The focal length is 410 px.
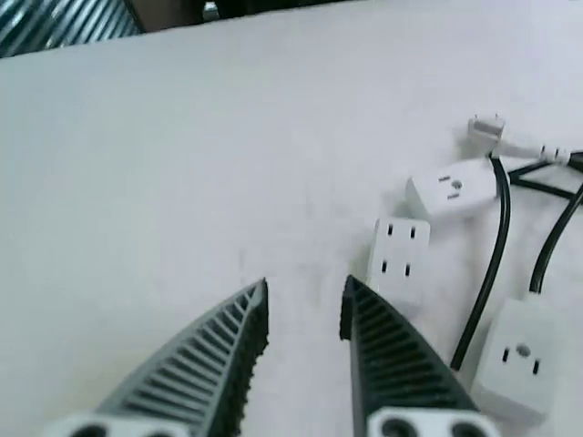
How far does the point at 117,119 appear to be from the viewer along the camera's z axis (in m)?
0.372

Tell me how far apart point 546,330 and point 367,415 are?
14.3 centimetres

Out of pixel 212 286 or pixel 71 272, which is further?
pixel 71 272

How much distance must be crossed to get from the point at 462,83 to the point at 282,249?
0.625ft

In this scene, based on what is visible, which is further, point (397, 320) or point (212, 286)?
point (212, 286)

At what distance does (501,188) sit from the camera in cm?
23.0

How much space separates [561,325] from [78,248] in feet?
0.969

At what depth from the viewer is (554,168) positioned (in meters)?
0.254

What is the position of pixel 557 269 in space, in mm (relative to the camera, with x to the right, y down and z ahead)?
(140, 26, 218)

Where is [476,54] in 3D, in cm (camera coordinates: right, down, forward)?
(14.8, -13.1, 32.9)

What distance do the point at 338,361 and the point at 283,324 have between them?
0.118 feet

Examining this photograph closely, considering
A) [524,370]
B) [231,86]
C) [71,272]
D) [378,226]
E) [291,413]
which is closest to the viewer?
[524,370]

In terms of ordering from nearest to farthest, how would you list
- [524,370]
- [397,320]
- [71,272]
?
[397,320] < [524,370] < [71,272]

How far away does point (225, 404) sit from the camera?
85mm

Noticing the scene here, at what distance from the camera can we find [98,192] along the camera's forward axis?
0.319 metres

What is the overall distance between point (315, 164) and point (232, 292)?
0.109 meters

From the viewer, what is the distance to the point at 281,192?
0.284 m

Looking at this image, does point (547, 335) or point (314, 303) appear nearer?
point (547, 335)

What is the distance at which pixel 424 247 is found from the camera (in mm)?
218

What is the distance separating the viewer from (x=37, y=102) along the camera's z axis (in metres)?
0.416

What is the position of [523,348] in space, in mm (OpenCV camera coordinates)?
(102, 57, 182)

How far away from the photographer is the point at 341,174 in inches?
11.19

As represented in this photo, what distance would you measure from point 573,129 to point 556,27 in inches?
4.64
